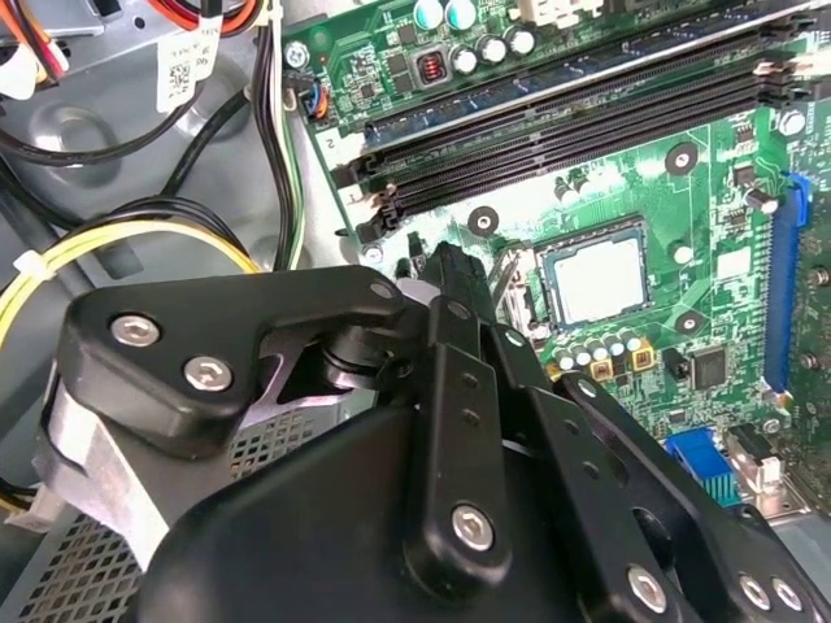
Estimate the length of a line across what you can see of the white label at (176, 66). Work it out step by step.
True size ≈ 1.3 cm
Edge pixels: (176, 34), (176, 107)
Apparent size = 107 - 34 = 73 px
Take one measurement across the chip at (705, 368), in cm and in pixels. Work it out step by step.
True size ≈ 1.6 cm
Edge pixels: (692, 368), (726, 368)
Apparent size = 726 - 692 = 34 px
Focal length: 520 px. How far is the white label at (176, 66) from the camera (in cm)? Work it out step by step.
Depth = focal length * true size / apparent size = 520 * 1.3 / 73 = 9.3 cm
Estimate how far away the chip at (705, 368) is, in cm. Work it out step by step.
Depth = focal length * true size / apparent size = 520 * 1.6 / 34 = 24.5 cm
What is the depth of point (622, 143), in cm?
17.9
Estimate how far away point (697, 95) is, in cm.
17.2
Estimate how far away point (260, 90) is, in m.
0.16
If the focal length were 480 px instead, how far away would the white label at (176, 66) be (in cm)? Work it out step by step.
Depth = focal length * true size / apparent size = 480 * 1.3 / 73 = 8.5 cm
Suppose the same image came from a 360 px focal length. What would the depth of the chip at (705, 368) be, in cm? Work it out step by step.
Depth = focal length * true size / apparent size = 360 * 1.6 / 34 = 16.9 cm
